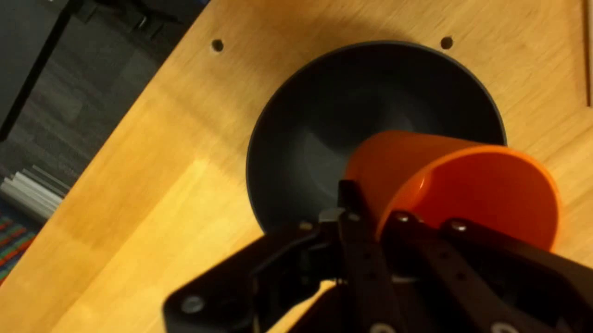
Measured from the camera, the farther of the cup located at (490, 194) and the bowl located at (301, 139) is the bowl.
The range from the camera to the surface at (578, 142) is 28cm.
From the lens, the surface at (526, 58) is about 26cm away.
